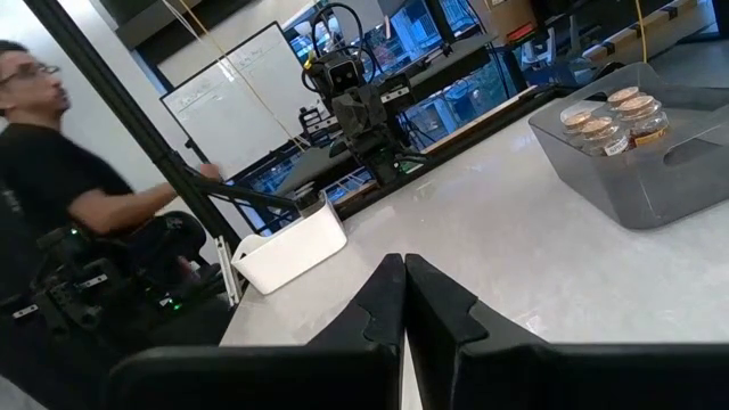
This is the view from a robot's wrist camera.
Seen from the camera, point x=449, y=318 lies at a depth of 6.7 cm.
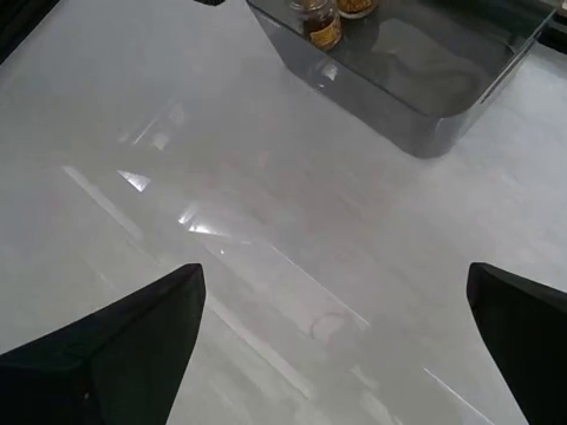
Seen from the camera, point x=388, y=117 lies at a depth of 26.7 cm.
